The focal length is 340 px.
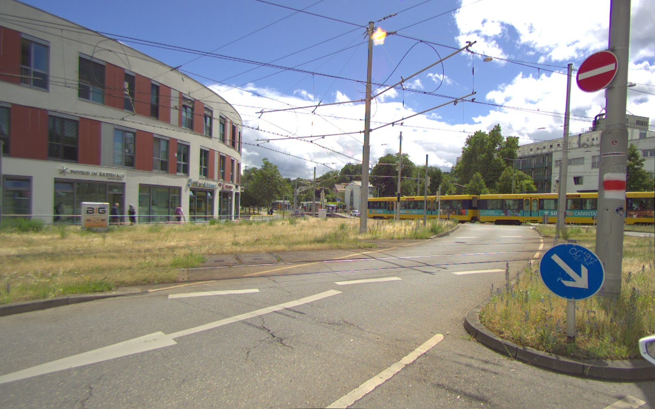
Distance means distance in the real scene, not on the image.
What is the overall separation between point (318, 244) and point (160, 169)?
20963 mm

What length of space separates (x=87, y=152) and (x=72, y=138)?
3.67 feet

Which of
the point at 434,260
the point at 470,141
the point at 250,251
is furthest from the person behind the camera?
the point at 470,141

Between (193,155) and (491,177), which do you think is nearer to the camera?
(193,155)

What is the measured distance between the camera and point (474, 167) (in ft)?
248

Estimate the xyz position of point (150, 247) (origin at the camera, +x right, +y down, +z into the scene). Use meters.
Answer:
(-5.63, 1.22, 10.53)

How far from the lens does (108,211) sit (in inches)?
813

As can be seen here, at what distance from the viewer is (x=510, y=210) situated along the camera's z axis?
3794 cm

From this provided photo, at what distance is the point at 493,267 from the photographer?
8.31 meters

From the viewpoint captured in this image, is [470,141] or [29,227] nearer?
[29,227]

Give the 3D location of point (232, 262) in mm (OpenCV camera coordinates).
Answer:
(-2470, 1348, 8479)

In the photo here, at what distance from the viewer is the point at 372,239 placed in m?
14.6

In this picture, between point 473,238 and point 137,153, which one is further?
point 137,153

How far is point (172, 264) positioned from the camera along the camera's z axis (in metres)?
8.08

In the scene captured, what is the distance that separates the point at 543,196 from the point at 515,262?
33.0 m

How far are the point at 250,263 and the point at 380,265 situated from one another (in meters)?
3.29

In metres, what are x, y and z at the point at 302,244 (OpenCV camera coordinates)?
(-0.99, 1.29, 11.93)

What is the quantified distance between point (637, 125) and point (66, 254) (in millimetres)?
95738

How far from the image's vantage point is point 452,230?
19.7m

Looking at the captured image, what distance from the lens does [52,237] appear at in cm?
1278

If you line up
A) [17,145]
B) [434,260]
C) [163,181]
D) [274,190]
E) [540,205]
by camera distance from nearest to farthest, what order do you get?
[434,260] < [17,145] < [163,181] < [540,205] < [274,190]

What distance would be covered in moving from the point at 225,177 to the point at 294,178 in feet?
85.8

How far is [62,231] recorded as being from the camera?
13636mm
